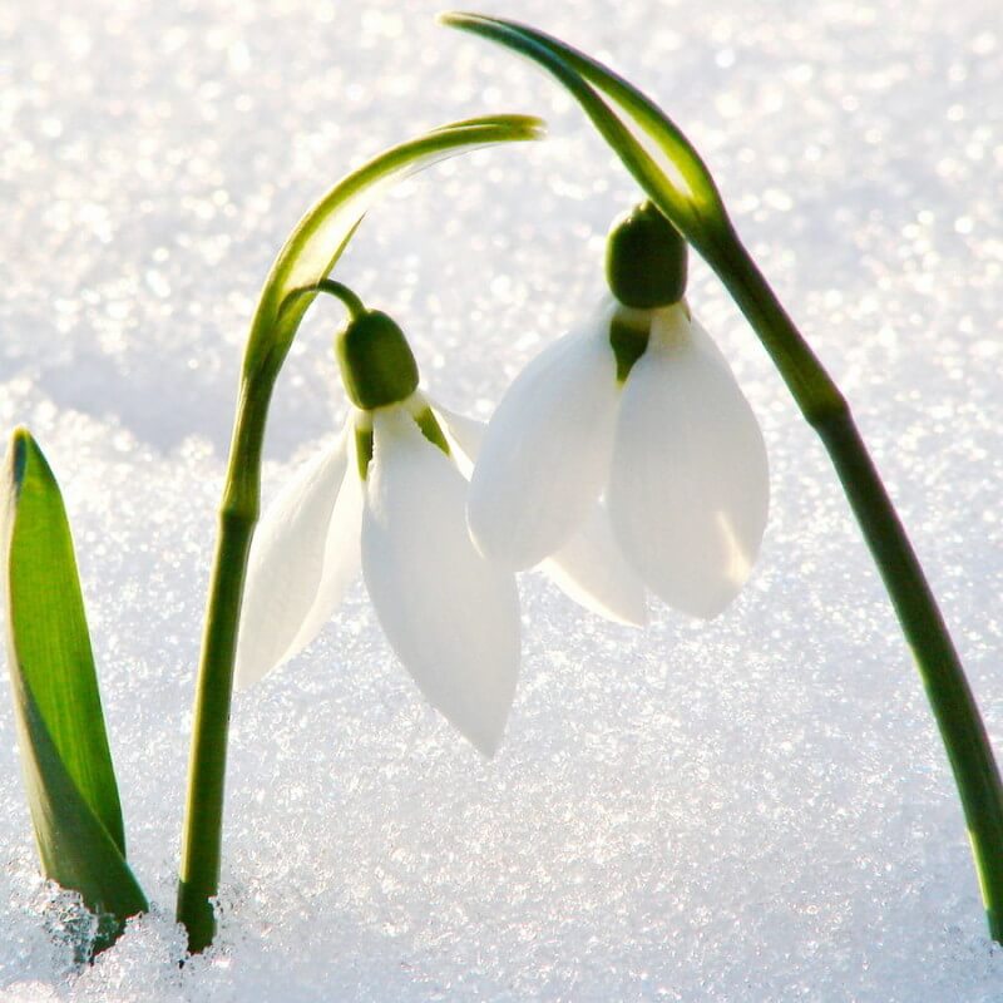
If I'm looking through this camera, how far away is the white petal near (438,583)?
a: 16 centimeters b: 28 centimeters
a: 16 centimeters
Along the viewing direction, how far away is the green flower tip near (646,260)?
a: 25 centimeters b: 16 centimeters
b: 16 centimeters
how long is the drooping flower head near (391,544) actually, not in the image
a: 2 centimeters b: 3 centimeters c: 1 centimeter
b: 3 centimeters
